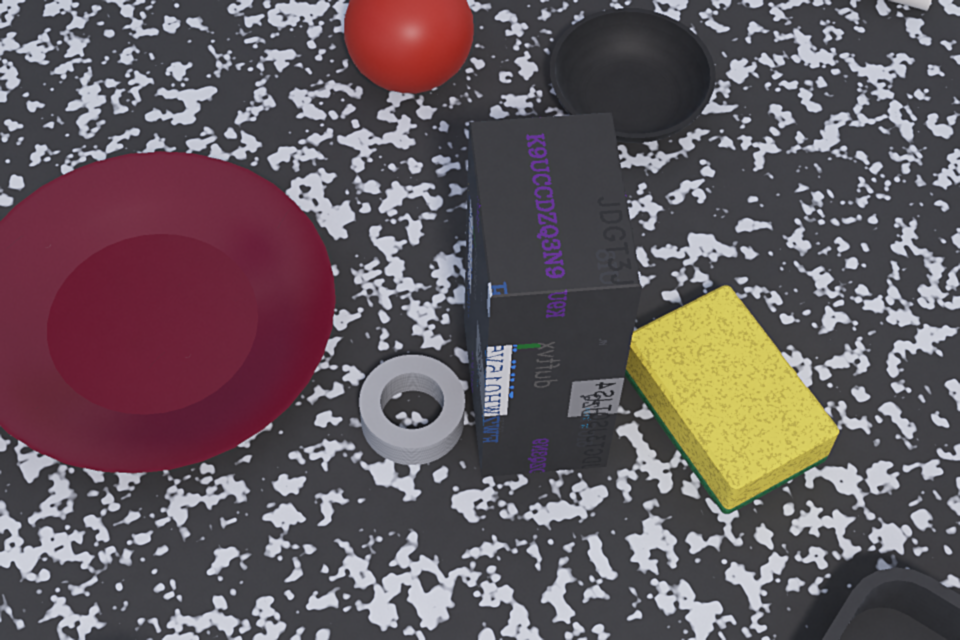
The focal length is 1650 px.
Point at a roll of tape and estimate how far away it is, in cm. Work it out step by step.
Location: (411, 379)
Edge pixels: (412, 355), (412, 464)
Size in the image = 464 - 355 = 109 px
Actual size ≈ 5.6 cm
Distance = focal length × actual size / size in the image = 1650 × 5.6 / 109 = 84.8 cm
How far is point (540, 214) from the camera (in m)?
0.693
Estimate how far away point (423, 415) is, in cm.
83.8
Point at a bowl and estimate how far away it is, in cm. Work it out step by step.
Location: (633, 72)
Edge pixels: (563, 34), (702, 111)
Size in the image = √((702 - 563)² + (111 - 34)²) = 159 px
Actual size ≈ 9.1 cm
Distance = focal length × actual size / size in the image = 1650 × 9.1 / 159 = 94.4 cm
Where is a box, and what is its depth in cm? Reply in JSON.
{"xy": [547, 291], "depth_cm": 67.4}
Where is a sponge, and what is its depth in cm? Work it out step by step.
Location: (728, 399)
Edge pixels: (669, 313), (788, 481)
Size in the image = √((788 - 669)² + (481 - 313)²) = 206 px
Actual size ≈ 10.2 cm
Distance = focal length × actual size / size in the image = 1650 × 10.2 / 206 = 81.7 cm
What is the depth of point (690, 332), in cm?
82.8
